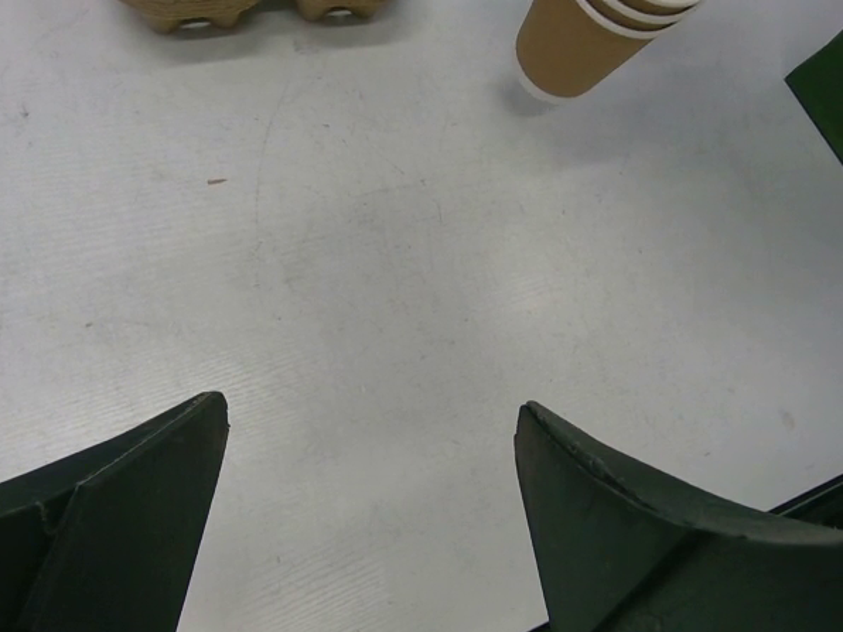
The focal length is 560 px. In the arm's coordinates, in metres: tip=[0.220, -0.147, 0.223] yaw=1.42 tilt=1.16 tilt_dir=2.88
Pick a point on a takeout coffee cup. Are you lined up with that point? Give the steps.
Takeout coffee cup: pixel (570, 45)
Going straight down, the gripper lands at: (296, 457)
Gap right in the picture ≈ 0.139 m
Gap up in the picture ≈ 0.239 m
Picture right, in the arm's axes = (cos(yaw), sin(yaw)) = (cos(1.42), sin(1.42)) = (0.150, 0.989)
Picture up, in the arm's axes = (-sin(yaw), cos(yaw)) = (-0.989, 0.150)
Move = gap right * picture right + gap up * picture up = 0.139 * (0.150, 0.989) + 0.239 * (-0.989, 0.150) = (-0.216, 0.173) m
Target = tip + move = (0.220, -0.147) + (-0.216, 0.173) = (0.004, 0.026) m
Distance to move = sqrt((-0.216)^2 + 0.173^2) = 0.277 m
Lined up (within 0.02 m)? 0.277 >= 0.02, so no
